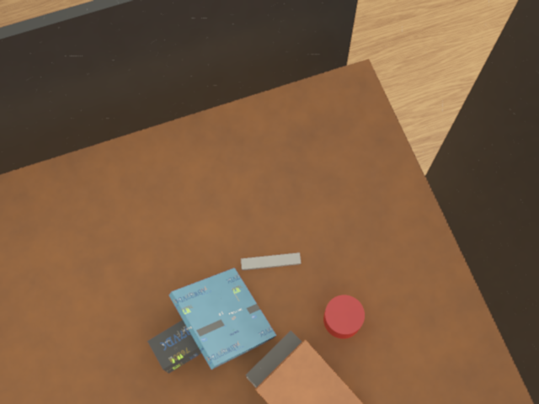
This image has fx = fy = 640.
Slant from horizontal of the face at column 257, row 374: 0 deg
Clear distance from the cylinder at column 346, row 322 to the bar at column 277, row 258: 7.9 centimeters
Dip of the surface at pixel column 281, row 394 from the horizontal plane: 19 deg
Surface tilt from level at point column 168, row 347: 0 deg
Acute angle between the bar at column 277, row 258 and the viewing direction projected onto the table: 87 deg
